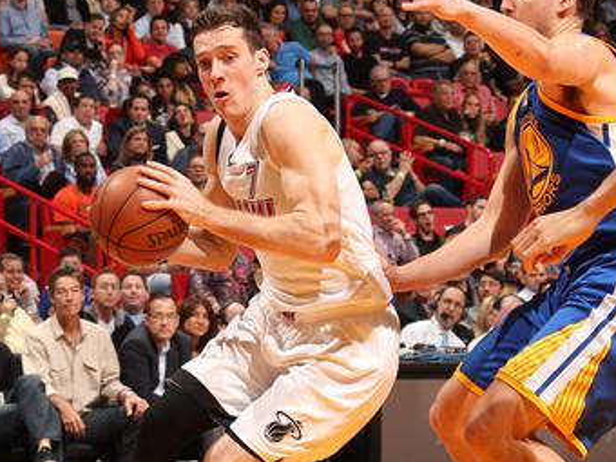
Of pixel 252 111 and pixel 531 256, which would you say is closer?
pixel 531 256

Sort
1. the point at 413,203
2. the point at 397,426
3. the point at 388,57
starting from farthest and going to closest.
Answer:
the point at 388,57 > the point at 413,203 > the point at 397,426

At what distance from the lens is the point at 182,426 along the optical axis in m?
4.18

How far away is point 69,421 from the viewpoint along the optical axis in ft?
29.4

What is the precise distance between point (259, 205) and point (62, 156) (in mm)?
8197

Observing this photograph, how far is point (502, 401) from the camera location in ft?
13.0

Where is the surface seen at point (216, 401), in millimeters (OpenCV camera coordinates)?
(-250, 466, 4201)

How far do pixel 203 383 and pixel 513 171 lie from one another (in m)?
1.12

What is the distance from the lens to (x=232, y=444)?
4.10 metres

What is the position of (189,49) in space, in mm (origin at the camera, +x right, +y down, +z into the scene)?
(-1097, -1673, 14272)

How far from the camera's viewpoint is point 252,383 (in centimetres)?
428

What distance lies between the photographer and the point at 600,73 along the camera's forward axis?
4217 millimetres

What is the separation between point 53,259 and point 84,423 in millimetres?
2900

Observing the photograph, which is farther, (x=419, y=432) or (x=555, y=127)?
(x=419, y=432)

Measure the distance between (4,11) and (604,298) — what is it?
1050 centimetres

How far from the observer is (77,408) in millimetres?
9289

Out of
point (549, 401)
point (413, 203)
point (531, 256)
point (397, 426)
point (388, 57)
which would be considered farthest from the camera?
point (388, 57)

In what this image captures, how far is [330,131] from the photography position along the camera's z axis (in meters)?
4.24

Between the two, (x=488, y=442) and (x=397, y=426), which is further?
(x=397, y=426)

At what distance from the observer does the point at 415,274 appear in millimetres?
4434

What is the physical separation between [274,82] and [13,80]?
2.52 meters

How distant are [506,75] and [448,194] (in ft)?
8.82

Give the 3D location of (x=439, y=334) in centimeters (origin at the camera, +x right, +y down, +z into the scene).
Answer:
(92, 73, 1088)
